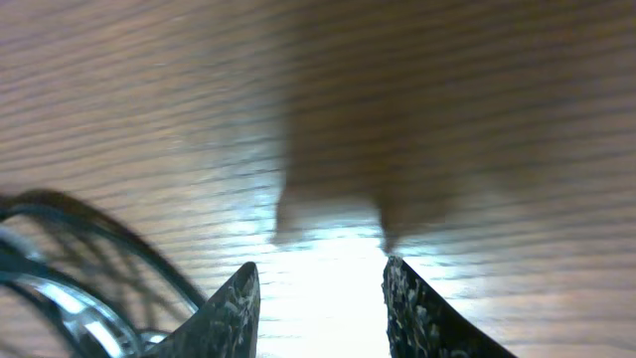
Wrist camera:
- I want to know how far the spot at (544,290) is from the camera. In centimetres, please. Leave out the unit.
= 10.0
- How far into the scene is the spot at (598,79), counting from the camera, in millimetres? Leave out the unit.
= 81
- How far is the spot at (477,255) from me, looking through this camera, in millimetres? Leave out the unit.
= 100
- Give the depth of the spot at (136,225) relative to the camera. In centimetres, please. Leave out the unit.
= 11.7
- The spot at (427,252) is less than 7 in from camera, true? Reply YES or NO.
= YES
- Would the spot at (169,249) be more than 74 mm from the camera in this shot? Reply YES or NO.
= YES
